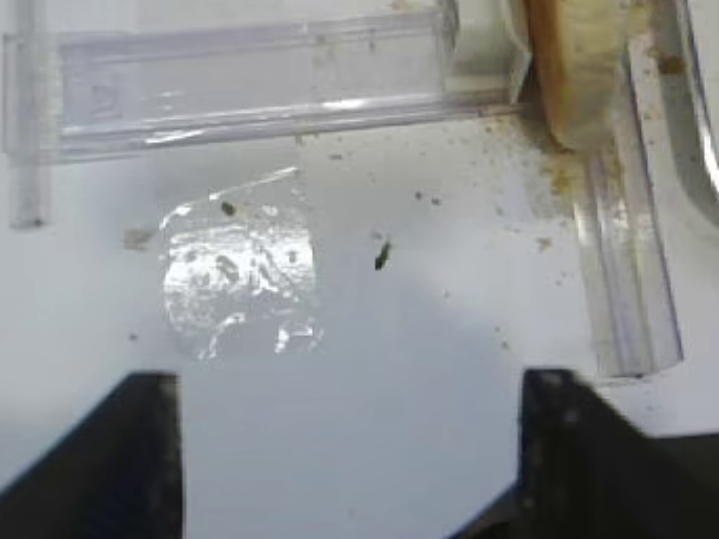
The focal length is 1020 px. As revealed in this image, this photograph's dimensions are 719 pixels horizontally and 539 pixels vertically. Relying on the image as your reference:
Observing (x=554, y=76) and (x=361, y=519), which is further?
(x=361, y=519)

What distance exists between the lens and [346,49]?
313 millimetres

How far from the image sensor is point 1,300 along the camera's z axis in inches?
11.76

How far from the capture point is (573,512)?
10.3 centimetres

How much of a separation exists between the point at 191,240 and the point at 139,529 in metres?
0.202

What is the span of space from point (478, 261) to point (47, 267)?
12.6 cm

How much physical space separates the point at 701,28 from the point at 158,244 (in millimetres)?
176

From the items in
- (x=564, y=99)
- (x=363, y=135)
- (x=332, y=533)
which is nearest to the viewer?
(x=564, y=99)

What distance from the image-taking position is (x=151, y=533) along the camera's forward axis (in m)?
0.110

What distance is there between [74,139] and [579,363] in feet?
0.535

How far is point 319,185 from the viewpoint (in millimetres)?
305

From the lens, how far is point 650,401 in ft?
0.959

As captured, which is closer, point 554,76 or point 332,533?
point 554,76

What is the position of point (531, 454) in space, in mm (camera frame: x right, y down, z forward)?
(19, 21, 118)

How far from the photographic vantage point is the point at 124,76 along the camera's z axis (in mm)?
312

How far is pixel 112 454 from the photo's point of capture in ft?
0.314

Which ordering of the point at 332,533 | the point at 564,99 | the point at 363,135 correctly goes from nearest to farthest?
the point at 564,99 → the point at 332,533 → the point at 363,135

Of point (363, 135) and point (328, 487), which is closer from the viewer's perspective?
point (328, 487)

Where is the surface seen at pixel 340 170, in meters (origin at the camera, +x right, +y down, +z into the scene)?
(-0.006, -0.030, 0.306)

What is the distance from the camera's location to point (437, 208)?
0.997 feet

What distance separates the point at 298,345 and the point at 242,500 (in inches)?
1.77

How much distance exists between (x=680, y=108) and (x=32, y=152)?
19.6 centimetres

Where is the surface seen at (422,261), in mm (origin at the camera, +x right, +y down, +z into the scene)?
(18, -3, 301)
